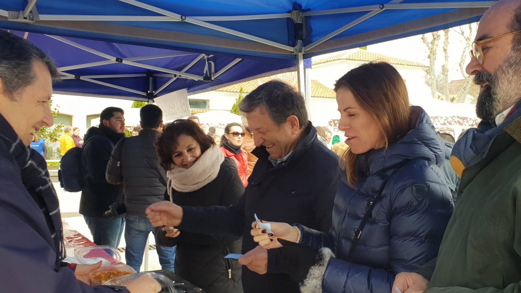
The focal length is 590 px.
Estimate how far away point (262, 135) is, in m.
2.28
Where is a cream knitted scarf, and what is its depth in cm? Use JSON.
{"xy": [196, 172], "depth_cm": 269.3}
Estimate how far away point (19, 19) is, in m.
2.68
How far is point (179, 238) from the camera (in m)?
2.66
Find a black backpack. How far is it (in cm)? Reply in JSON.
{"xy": [75, 167], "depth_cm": 418.1}
